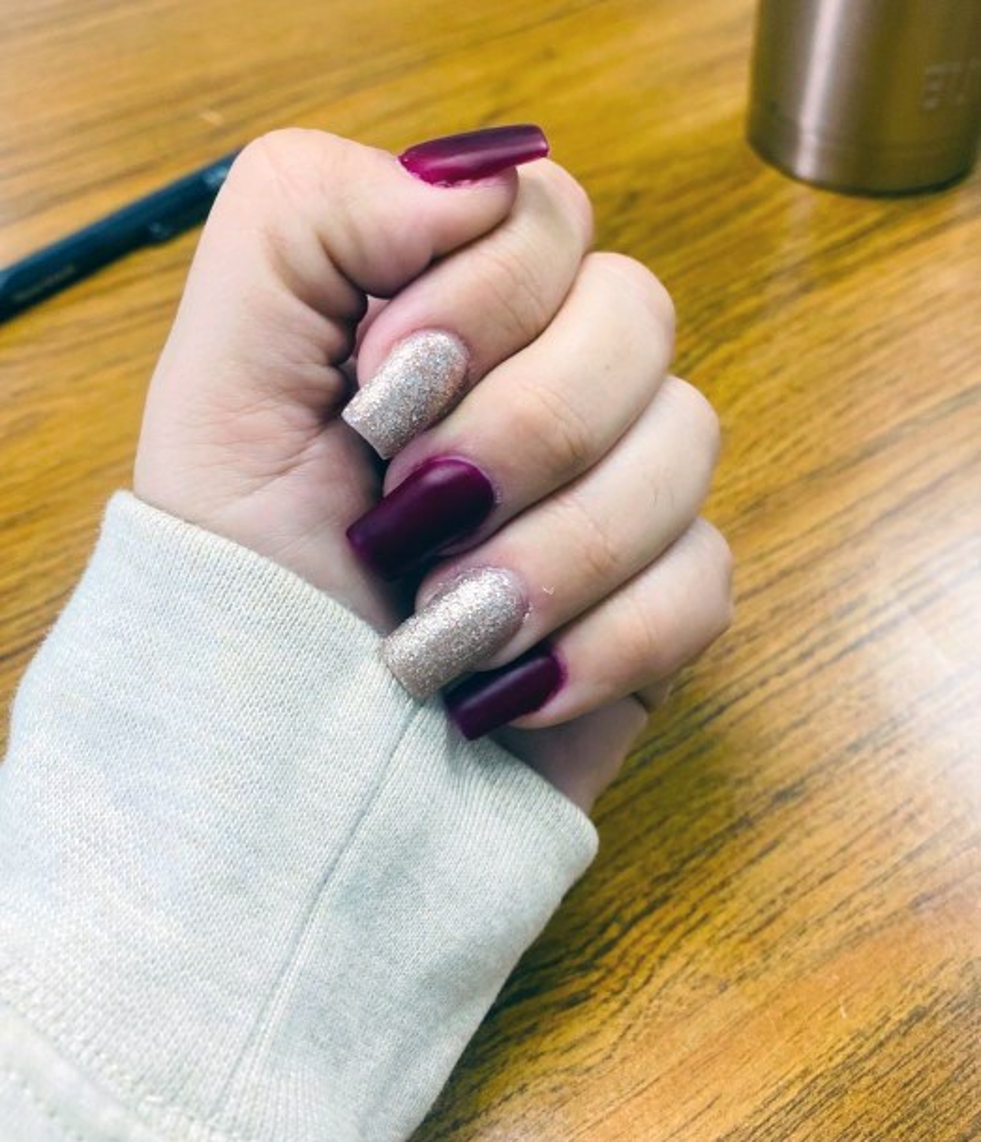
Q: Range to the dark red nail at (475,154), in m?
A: 0.263 m
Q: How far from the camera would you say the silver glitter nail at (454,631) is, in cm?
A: 26.6 cm
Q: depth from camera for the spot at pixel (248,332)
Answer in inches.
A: 10.7 in
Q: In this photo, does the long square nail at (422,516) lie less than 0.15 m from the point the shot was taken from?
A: no
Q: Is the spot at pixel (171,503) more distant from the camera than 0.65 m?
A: no
